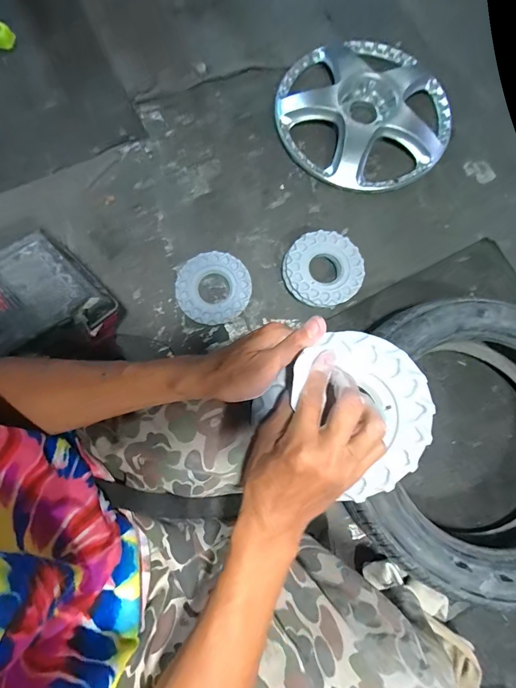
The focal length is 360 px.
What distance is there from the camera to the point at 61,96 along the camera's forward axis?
898 millimetres

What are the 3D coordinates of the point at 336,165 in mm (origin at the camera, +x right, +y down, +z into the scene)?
(187, -426, 861)

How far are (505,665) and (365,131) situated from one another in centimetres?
113.6

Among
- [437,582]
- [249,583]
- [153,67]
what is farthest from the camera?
[153,67]

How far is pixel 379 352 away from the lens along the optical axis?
32.6 centimetres

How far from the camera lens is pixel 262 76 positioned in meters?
0.944

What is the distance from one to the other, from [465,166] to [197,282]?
733mm

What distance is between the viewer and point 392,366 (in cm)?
32.8

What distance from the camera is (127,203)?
0.861 metres

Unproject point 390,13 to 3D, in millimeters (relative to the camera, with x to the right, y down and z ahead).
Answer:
(377, -941, 1028)

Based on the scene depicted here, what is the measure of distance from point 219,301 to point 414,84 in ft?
2.416

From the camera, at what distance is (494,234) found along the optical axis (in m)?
0.881

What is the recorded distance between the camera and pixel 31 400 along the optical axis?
1.135 ft

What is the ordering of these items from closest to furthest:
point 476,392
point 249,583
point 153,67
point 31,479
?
1. point 249,583
2. point 31,479
3. point 476,392
4. point 153,67

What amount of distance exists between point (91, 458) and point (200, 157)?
778 mm

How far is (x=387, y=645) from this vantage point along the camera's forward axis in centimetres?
33.1

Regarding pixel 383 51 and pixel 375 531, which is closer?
pixel 375 531

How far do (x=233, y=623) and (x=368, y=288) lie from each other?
27.94 inches

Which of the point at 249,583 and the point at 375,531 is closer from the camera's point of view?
the point at 249,583

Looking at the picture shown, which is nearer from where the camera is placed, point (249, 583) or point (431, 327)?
point (249, 583)

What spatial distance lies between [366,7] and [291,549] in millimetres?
1347

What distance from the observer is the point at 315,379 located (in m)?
0.306

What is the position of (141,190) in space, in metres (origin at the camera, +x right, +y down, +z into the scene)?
(-0.282, -0.371, 0.876)
